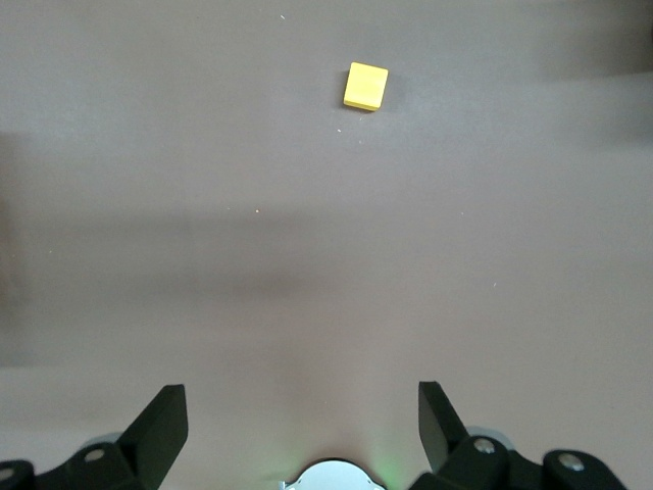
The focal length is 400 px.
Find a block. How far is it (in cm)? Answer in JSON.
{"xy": [366, 86], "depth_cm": 52.9}
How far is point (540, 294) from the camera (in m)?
0.628
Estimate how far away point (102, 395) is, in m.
0.684
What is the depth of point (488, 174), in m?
0.586
